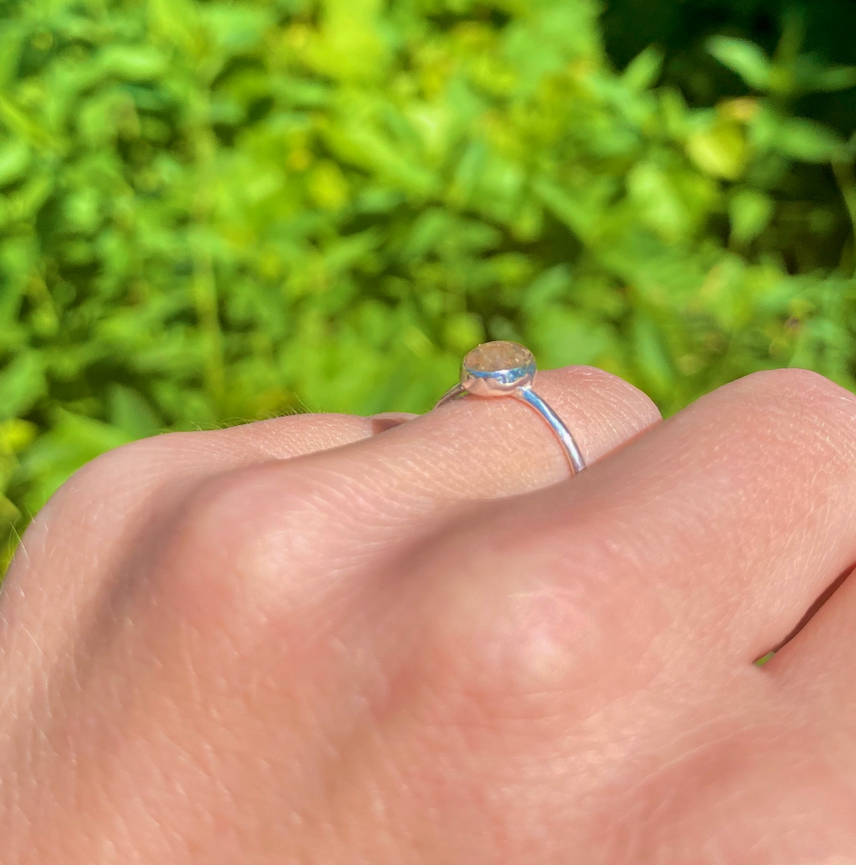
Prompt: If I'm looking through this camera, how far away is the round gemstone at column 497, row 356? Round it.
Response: About 14 centimeters

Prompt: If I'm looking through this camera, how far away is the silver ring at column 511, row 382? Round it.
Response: About 13 centimeters

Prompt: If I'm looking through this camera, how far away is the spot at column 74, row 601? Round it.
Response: About 12 centimeters

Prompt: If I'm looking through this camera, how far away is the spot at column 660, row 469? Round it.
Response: About 12 centimeters

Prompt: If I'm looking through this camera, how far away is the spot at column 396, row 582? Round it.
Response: About 11 centimeters

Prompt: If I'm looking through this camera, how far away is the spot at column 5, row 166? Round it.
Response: About 19 centimeters

